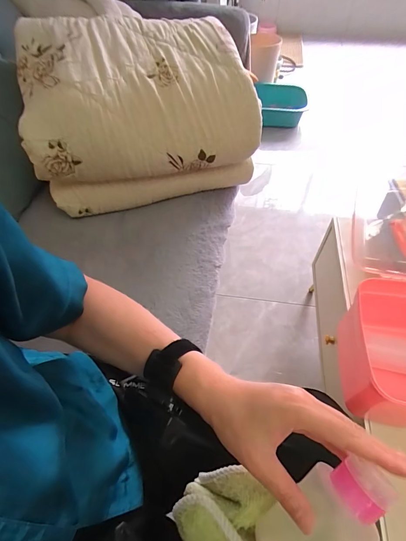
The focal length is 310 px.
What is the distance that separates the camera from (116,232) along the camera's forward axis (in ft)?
2.470

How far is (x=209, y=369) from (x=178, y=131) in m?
0.537

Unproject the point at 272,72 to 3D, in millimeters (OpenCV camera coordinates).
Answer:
(443, -1256, 1947)

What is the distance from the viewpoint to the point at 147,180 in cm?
75.4

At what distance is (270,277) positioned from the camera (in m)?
1.132

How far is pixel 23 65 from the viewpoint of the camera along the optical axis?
0.681 meters

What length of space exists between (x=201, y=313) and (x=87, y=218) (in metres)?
0.392

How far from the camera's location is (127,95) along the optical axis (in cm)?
63.4

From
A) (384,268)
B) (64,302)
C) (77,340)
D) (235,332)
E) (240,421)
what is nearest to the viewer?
(240,421)

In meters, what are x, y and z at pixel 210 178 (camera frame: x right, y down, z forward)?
(0.019, -0.237, 0.794)

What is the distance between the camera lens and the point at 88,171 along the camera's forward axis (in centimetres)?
66.5

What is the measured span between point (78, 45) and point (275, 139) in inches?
53.40

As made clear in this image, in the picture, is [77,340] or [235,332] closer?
[77,340]

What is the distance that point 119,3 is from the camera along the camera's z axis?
978 millimetres

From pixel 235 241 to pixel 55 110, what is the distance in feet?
2.628

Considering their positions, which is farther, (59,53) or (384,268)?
(59,53)

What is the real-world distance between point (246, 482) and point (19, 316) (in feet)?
0.846

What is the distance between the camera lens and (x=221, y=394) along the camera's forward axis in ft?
0.894

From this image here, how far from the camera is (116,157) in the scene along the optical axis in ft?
2.056

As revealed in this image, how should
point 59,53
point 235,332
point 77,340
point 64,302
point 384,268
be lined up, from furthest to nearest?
point 235,332 → point 59,53 → point 384,268 → point 77,340 → point 64,302

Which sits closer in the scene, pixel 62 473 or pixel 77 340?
pixel 62 473

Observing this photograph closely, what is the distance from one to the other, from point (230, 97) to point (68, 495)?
0.728 m

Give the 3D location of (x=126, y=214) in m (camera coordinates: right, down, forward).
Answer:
(-0.197, -0.143, 0.791)
